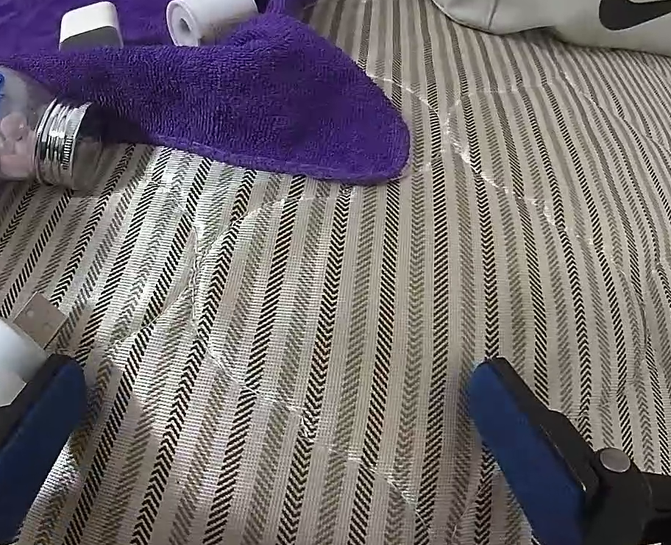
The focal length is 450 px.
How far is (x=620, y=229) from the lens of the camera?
0.153 meters

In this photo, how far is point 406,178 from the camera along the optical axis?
153 mm

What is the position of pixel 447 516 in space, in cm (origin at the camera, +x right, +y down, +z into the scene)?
(2.9, 6.0, 9.8)

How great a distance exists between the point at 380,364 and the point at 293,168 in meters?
0.069

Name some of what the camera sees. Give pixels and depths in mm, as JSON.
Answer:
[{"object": "striped bedcover", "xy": [416, 282], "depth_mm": 132}, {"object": "small white USB plug", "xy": [4, 356], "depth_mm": 87}]

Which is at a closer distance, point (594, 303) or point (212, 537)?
point (212, 537)

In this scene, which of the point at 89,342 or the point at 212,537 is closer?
the point at 212,537

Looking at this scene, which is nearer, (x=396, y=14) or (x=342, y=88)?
(x=342, y=88)

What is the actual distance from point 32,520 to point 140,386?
4.8cm

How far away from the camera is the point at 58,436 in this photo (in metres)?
0.081

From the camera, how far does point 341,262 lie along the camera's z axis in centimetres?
13.3

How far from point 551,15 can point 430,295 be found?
0.181m

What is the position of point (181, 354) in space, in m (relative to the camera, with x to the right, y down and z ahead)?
(-0.040, 0.022, 0.113)

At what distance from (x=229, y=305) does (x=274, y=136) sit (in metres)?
0.057

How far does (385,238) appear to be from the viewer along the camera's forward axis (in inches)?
5.46

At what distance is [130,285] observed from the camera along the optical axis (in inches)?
4.79

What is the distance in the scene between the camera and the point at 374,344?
4.72 inches

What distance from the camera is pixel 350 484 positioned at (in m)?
0.100
